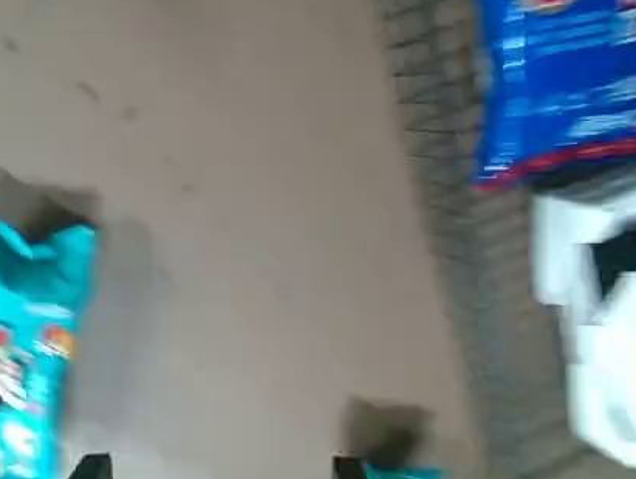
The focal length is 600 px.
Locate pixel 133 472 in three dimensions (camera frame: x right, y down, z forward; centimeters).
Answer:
(-9.9, 12.5, 30.8)

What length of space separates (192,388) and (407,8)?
0.217 m

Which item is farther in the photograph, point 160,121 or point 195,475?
point 195,475

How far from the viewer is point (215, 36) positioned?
0.273 m

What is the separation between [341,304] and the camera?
0.323m

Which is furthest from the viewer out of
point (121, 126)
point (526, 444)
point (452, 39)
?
point (526, 444)

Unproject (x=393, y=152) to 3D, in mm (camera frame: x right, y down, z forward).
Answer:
(38, -44, 312)

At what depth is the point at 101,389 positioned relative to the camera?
29.3 cm

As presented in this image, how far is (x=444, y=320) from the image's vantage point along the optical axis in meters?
0.345

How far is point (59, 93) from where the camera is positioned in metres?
0.258

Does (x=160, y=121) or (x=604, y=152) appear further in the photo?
(x=604, y=152)

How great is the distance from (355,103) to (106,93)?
118mm

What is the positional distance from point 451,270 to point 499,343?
0.191 ft

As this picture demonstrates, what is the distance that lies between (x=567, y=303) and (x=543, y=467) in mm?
125

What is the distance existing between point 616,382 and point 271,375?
182 mm

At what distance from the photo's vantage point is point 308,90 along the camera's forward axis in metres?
0.292

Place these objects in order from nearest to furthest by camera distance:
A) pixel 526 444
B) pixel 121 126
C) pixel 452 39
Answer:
pixel 121 126, pixel 452 39, pixel 526 444

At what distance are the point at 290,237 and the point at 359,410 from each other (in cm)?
11.1

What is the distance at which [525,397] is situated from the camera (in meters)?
0.374

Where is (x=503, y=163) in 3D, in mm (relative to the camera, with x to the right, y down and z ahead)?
(84, -34, 286)

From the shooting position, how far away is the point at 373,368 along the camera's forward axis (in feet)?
1.112

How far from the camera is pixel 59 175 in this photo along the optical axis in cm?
26.6
